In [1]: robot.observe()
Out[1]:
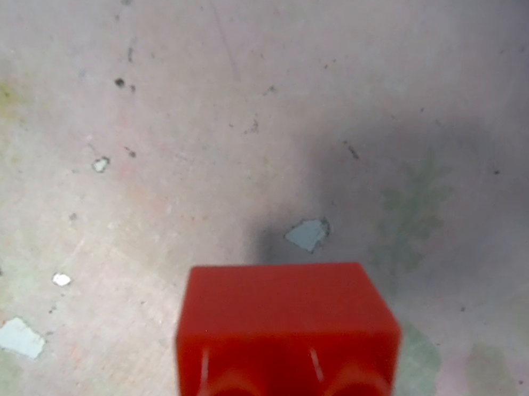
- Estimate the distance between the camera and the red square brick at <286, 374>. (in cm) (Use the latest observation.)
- 5.6 centimetres
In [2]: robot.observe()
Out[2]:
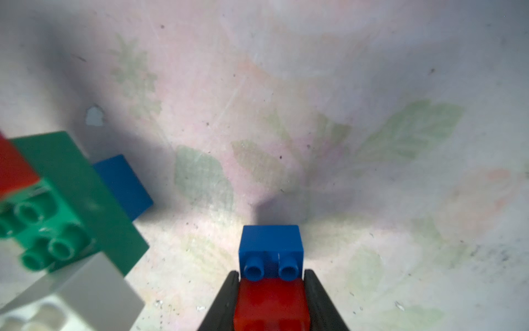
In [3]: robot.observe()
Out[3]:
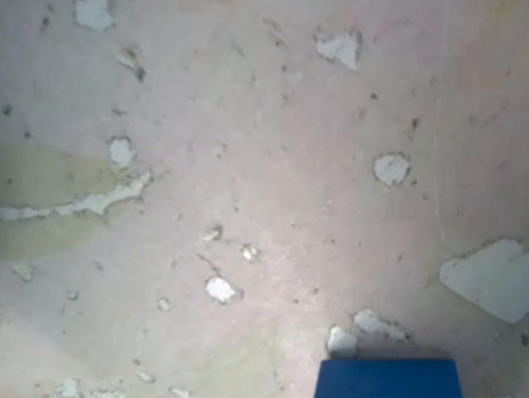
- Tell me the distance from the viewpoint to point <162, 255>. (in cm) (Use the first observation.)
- 10.8 centimetres
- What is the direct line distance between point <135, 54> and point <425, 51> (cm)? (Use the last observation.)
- 5.8 centimetres
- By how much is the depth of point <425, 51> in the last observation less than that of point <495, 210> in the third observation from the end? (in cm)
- 3.3 centimetres
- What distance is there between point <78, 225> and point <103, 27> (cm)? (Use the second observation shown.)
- 8.6 centimetres
